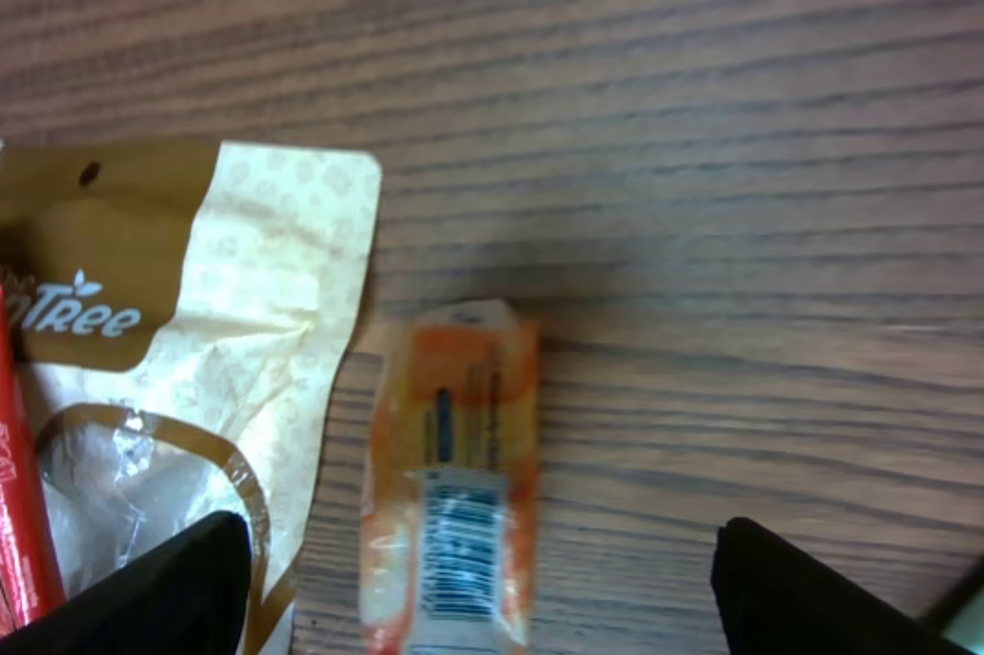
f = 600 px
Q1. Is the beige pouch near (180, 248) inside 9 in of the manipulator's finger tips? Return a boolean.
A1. True

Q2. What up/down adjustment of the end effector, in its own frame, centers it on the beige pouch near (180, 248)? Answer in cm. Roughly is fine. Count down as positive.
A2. -3

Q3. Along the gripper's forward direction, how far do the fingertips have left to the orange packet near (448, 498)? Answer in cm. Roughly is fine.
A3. 1

